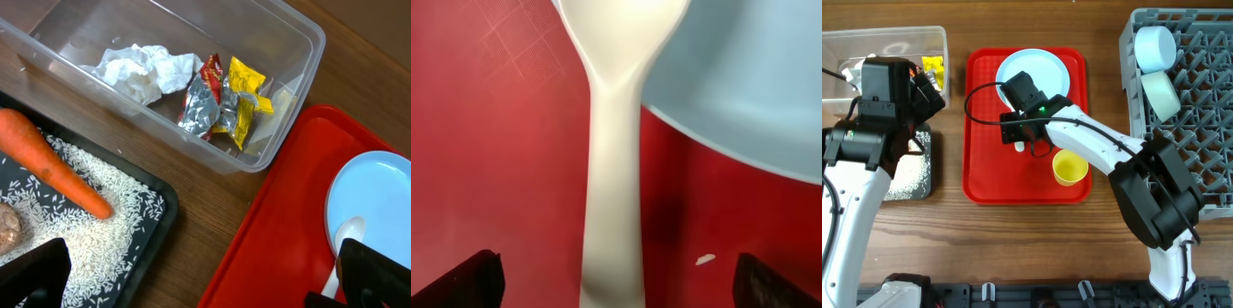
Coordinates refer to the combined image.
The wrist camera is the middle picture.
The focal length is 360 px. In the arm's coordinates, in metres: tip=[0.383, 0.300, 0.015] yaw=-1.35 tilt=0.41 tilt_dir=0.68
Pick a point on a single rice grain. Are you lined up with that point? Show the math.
Single rice grain: pixel (704, 260)
Going straight down, the gripper lands at: (613, 268)
Offset right in the picture ≈ 0.025 m
Offset up in the picture ≈ -0.004 m
Picture right, in the arm's axes = (cos(yaw), sin(yaw)) = (cos(-1.35), sin(-1.35)) = (0.219, -0.976)
Picture up, in the arm's axes = (-sin(yaw), cos(yaw)) = (0.976, 0.219)
Move = offset right · picture right + offset up · picture up = 0.025 · (0.219, -0.976) + (-0.004) · (0.976, 0.219) = (0.002, -0.025) m
Goal = tip + move = (0.383, 0.300) + (0.002, -0.025) = (0.385, 0.275) m
Distance to move = √(0.002² + (-0.025)²) = 0.025 m
Lined up (within 0.02 m)? 0.025 ≥ 0.02, so no
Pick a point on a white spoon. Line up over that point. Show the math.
White spoon: pixel (618, 106)
Going straight down, the gripper lands at: (613, 268)
Offset right in the picture ≈ 0.001 m
Offset up in the picture ≈ 0.043 m
Picture right, in the arm's axes = (cos(yaw), sin(yaw)) = (cos(-1.35), sin(-1.35)) = (0.219, -0.976)
Picture up, in the arm's axes = (-sin(yaw), cos(yaw)) = (0.976, 0.219)
Move = offset right · picture right + offset up · picture up = 0.001 · (0.219, -0.976) + 0.043 · (0.976, 0.219) = (0.042, 0.008) m
Goal = tip + move = (0.383, 0.300) + (0.042, 0.008) = (0.425, 0.308) m
Distance to move = √(0.042² + 0.008²) = 0.043 m
Lined up to begin with (within 0.02 m)? 0.043 ≥ 0.02, so no
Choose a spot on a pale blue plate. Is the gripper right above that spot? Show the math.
Pale blue plate: pixel (816, 51)
Going straight down, the gripper lands at: (613, 268)
Offset right in the picture ≈ 0.053 m
Offset up in the picture ≈ 0.059 m
Picture right, in the arm's axes = (cos(yaw), sin(yaw)) = (cos(-1.35), sin(-1.35)) = (0.219, -0.976)
Picture up, in the arm's axes = (-sin(yaw), cos(yaw)) = (0.976, 0.219)
Move = offset right · picture right + offset up · picture up = 0.053 · (0.219, -0.976) + 0.059 · (0.976, 0.219) = (0.069, -0.039) m
Goal = tip + move = (0.383, 0.300) + (0.069, -0.039) = (0.452, 0.261) m
Distance to move = √(0.069² + (-0.039)²) = 0.079 m
Lined up (within 0.02 m)? 0.079 ≥ 0.02, so no
